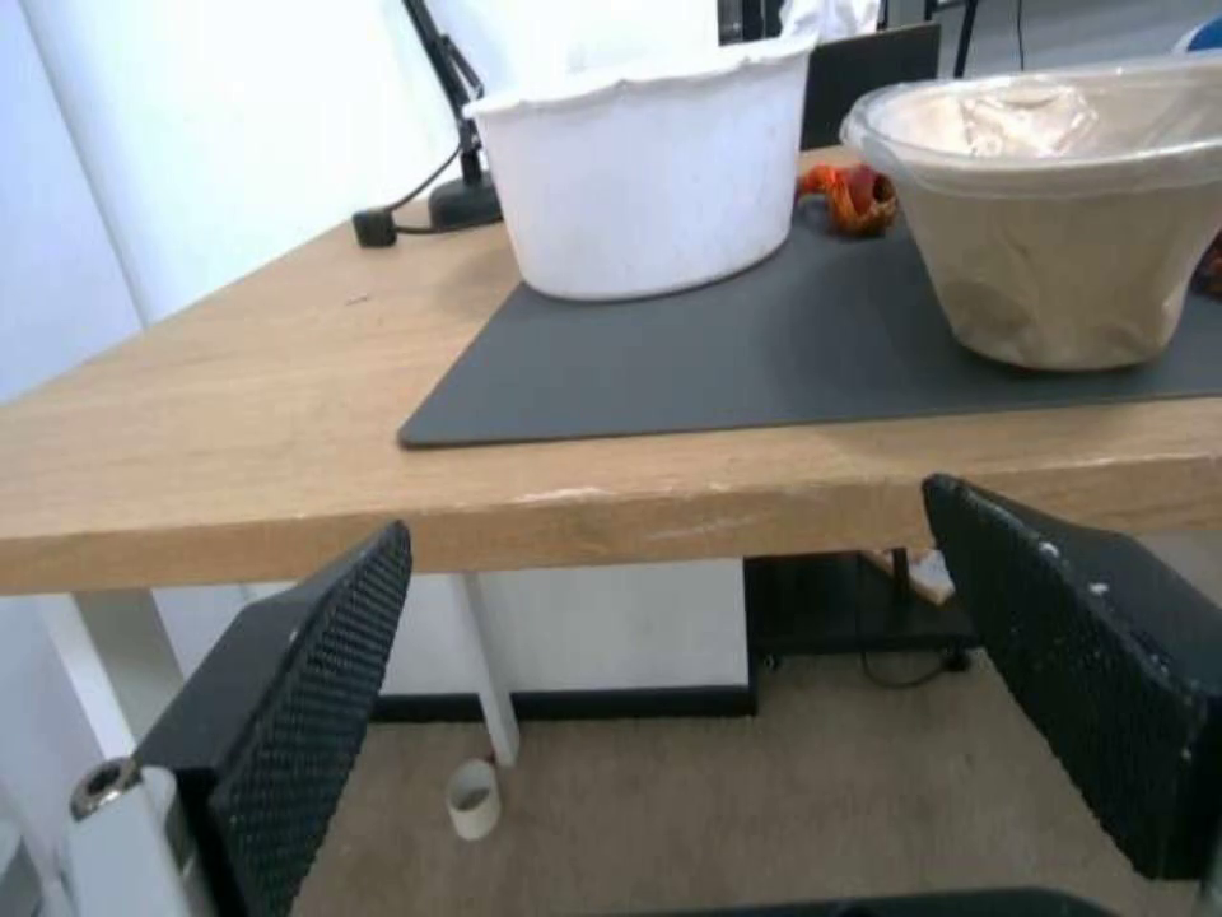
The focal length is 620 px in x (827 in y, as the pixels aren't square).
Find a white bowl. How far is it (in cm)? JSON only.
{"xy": [642, 173], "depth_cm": 31.9}
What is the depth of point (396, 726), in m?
1.21
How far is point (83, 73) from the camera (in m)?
0.82
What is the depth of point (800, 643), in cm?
113.1
